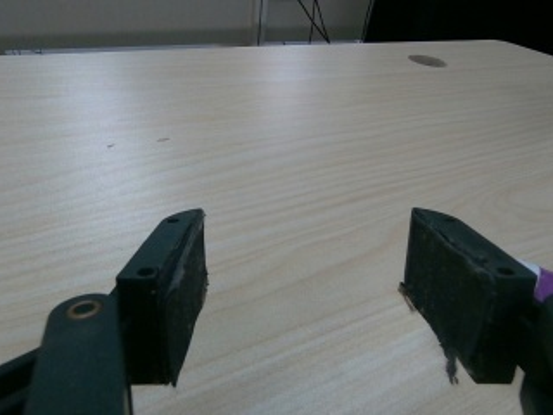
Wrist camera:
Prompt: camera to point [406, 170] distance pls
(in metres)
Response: 0.250

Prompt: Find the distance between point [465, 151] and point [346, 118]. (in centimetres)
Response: 9.4

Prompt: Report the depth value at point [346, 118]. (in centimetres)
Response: 30.7

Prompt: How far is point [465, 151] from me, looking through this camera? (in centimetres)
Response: 28.3

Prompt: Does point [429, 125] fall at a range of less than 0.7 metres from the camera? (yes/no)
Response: yes

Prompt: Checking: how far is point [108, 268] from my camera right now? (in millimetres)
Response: 157

